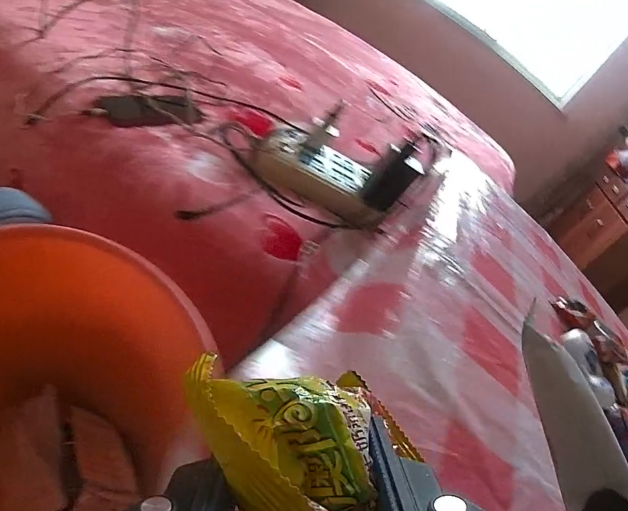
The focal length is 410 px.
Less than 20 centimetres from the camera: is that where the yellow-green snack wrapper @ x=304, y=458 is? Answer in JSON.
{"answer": true}
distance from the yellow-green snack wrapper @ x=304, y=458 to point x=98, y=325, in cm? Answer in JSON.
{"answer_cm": 23.5}
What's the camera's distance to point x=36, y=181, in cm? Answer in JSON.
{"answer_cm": 34.0}
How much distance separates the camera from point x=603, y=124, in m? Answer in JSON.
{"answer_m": 2.081}
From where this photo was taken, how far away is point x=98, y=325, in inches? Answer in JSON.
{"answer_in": 10.3}
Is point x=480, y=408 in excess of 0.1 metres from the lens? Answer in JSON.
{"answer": true}
